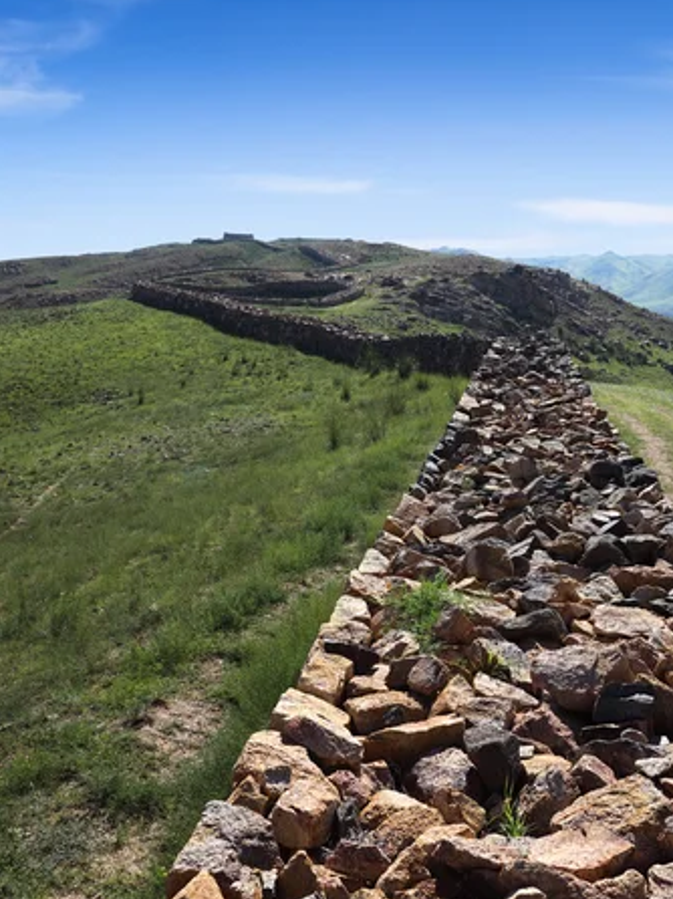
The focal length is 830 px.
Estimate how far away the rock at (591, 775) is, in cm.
417.6
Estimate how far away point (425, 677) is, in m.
5.191
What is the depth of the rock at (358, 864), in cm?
366.4
